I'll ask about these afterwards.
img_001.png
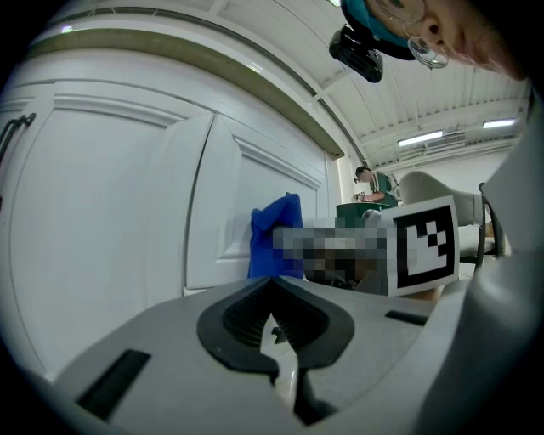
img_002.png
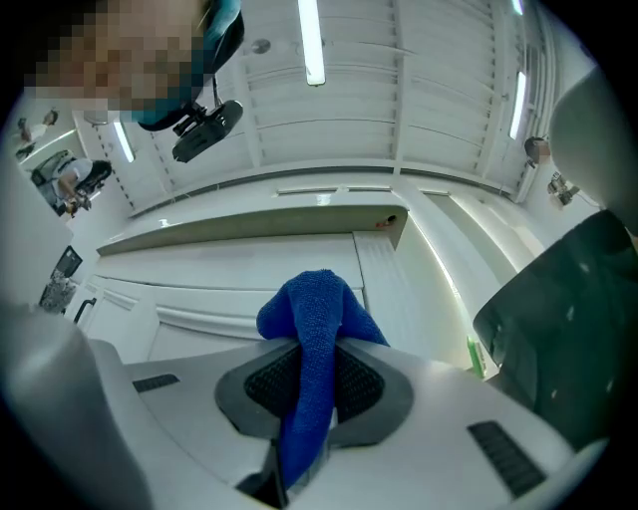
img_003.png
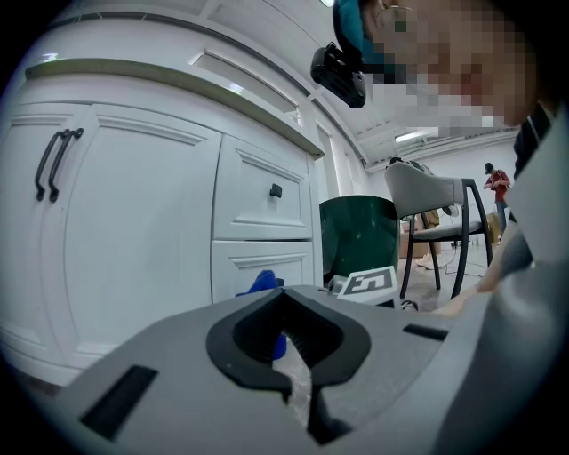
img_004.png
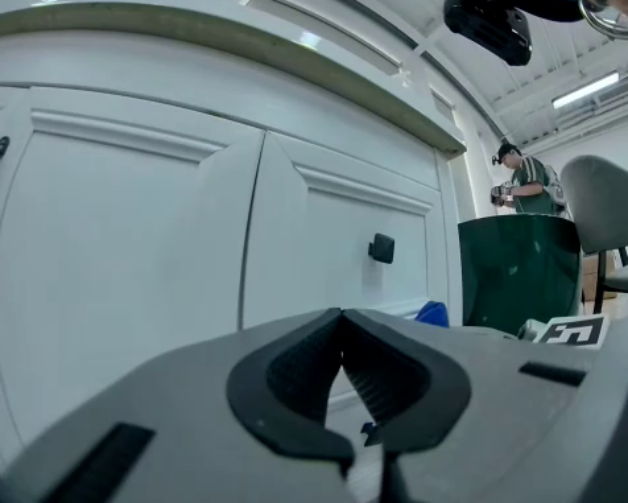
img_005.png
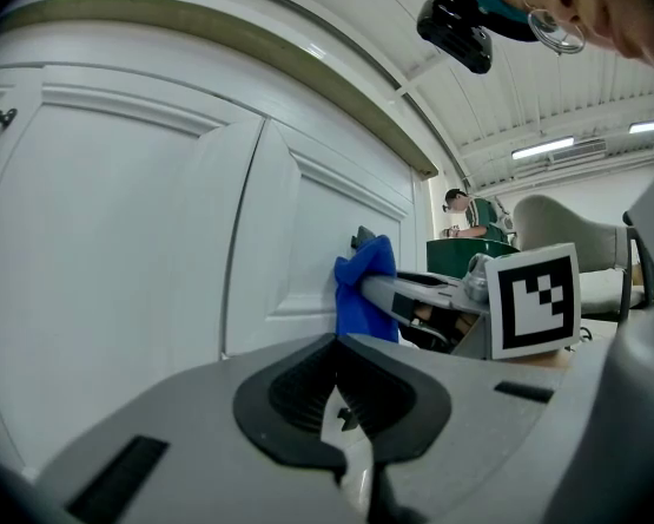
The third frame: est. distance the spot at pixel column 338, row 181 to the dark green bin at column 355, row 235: 1718 millimeters
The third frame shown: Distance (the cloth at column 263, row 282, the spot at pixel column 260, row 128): 380 millimeters
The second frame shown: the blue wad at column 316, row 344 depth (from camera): 86 millimeters
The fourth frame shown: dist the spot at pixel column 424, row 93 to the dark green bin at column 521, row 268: 1742 millimeters
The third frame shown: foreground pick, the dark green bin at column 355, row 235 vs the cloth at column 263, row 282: the cloth
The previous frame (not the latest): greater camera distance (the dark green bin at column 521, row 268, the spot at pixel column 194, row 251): the dark green bin at column 521, row 268
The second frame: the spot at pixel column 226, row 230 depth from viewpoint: 217 millimeters
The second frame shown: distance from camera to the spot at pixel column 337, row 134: 1673 millimeters
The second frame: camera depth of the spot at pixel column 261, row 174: 2007 millimeters
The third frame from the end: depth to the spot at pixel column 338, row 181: 2226 millimeters
